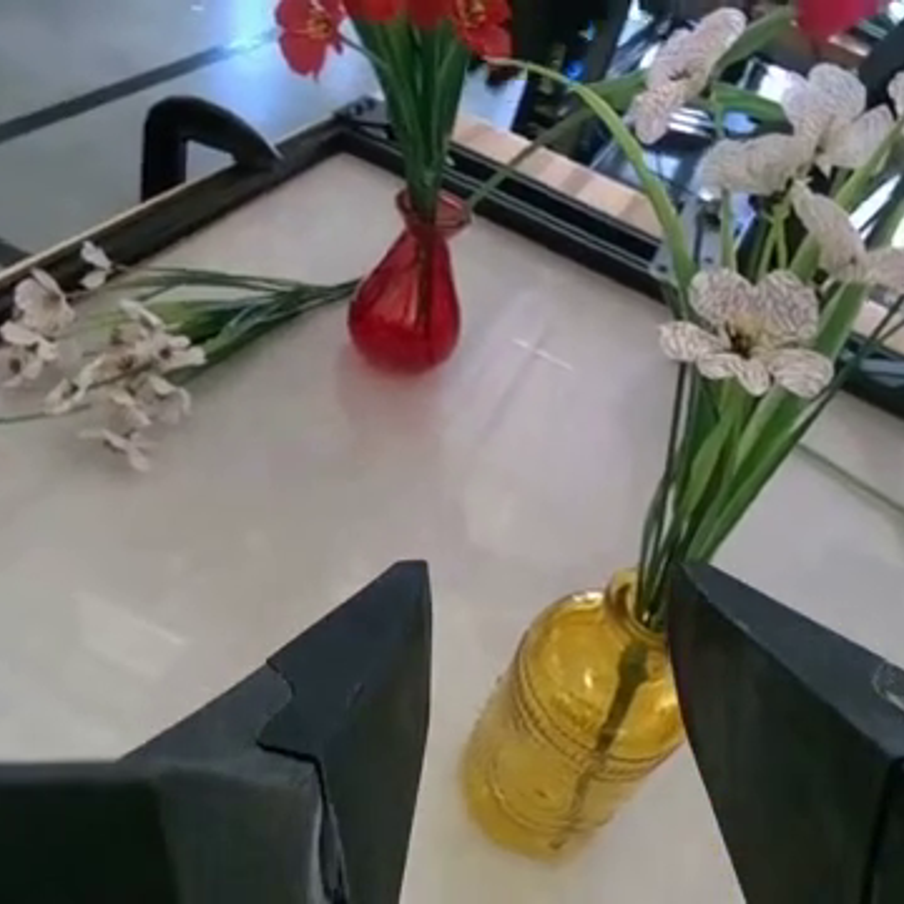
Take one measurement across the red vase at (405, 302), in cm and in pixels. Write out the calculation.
Physical size ≈ 9.5 cm
Edge pixels: (400, 369), (413, 209)
Size in the image = √((413 − 400)² + (369 − 209)²) = 161 px
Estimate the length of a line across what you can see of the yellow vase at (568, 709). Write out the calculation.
Physical size ≈ 5.8 cm
Edge pixels: (515, 659), (642, 780)
Size in the image = √((642 − 515)² + (780 − 659)²) = 175 px
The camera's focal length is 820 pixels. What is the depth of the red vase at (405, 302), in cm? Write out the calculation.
Depth = focal length × physical size ÷ size in the image = 820 × 9.5 ÷ 161 = 48.4 cm
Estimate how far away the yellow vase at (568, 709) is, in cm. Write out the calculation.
Depth = focal length × physical size ÷ size in the image = 820 × 5.8 ÷ 175 = 27.2 cm
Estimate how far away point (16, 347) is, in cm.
39.8
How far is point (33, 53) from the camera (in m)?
2.491
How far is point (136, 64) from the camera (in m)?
2.634
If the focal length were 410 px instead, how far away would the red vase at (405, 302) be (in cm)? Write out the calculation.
Depth = focal length × physical size ÷ size in the image = 410 × 9.5 ÷ 161 = 24.2 cm
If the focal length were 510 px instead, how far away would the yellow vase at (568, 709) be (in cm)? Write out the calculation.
Depth = focal length × physical size ÷ size in the image = 510 × 5.8 ÷ 175 = 16.9 cm
